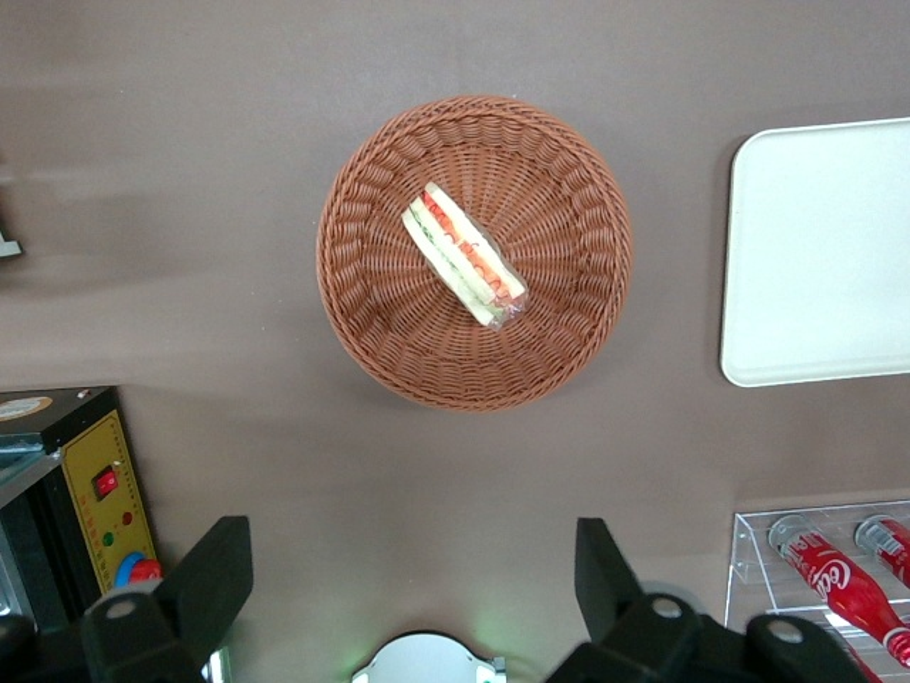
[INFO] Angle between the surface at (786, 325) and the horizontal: 0°
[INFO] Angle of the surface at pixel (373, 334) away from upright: 29°
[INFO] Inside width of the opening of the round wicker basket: 27.2 cm
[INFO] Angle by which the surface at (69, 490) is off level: 89°
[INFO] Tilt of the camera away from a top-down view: 17°
